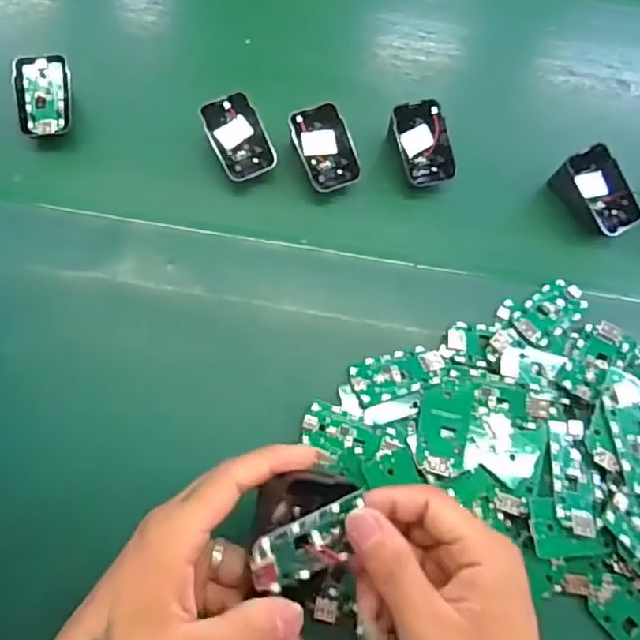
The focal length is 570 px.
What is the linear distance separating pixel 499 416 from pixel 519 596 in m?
0.13

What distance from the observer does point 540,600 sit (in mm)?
401

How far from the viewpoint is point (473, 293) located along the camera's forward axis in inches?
17.67

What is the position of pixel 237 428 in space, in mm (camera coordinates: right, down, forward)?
(-62, 72, 425)

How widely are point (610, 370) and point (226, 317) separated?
10.44 inches

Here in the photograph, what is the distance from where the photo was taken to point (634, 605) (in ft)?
1.33

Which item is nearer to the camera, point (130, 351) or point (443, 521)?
point (443, 521)

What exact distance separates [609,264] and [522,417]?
0.586ft

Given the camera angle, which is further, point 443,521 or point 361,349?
point 361,349

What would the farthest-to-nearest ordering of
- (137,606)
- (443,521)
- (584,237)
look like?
(584,237) → (443,521) → (137,606)

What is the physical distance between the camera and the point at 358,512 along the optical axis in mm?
307

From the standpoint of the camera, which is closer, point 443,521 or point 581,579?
point 443,521

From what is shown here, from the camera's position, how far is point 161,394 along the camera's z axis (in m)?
0.42

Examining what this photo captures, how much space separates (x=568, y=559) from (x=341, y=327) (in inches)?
7.57

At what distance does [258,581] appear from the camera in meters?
0.29

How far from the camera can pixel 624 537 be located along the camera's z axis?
1.300 ft

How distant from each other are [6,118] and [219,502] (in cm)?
37.2

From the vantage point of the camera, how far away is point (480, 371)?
0.42 metres

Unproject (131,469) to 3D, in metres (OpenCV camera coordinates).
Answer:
(-0.139, 0.102, 0.424)

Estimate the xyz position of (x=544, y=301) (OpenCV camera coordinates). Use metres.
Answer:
(0.163, -0.020, 0.450)

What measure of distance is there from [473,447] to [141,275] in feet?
0.83

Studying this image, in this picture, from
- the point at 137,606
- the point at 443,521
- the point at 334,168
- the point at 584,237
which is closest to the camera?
the point at 137,606

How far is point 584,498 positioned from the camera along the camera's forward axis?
40.1cm
